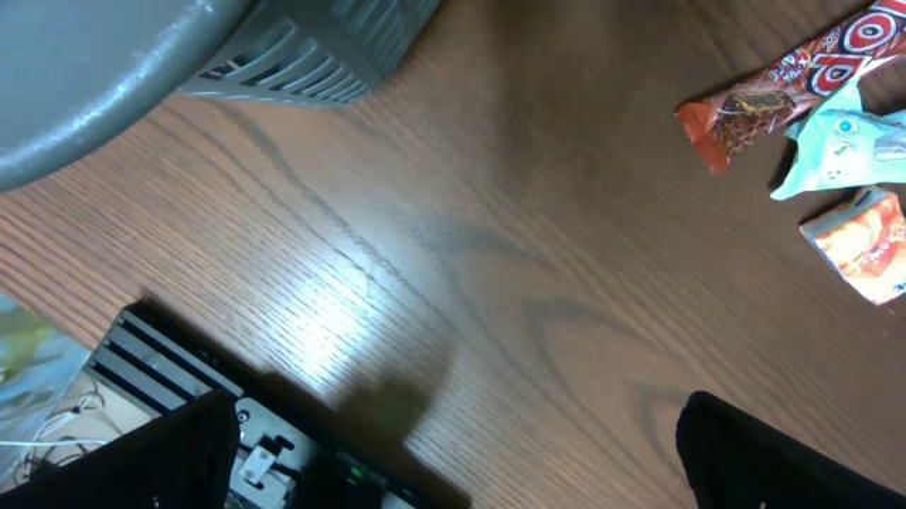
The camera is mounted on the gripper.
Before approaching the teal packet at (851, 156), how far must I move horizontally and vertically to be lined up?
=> right 0.246 m; up 0.003 m
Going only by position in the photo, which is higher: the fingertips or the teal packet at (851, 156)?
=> the teal packet at (851, 156)
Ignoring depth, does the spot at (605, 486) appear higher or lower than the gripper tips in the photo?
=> lower
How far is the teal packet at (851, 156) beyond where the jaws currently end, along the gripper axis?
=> 0.212 m
